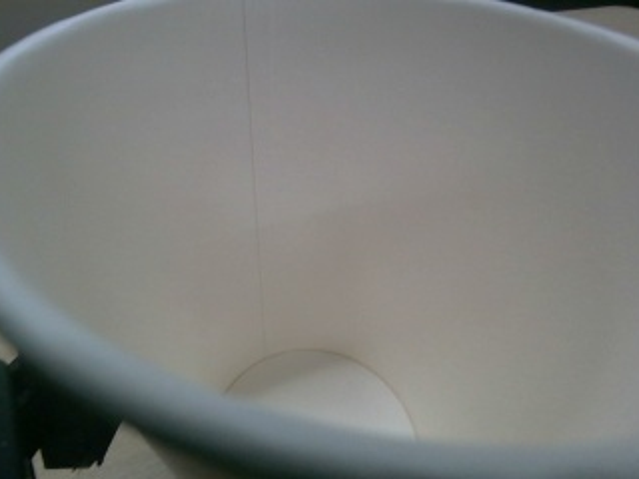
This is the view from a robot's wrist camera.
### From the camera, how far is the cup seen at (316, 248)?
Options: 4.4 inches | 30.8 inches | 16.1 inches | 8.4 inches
4.4 inches

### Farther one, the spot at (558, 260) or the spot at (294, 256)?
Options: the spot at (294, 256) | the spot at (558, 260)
the spot at (294, 256)

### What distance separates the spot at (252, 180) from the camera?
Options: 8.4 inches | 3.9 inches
3.9 inches

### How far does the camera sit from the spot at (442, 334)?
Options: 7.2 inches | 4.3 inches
4.3 inches

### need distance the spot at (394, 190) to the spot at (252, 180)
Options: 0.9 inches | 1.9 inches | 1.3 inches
1.3 inches

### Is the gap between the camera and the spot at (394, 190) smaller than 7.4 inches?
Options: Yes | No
Yes

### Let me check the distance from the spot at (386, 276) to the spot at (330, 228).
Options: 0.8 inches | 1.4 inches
0.8 inches

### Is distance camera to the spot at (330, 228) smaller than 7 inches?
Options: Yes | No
Yes

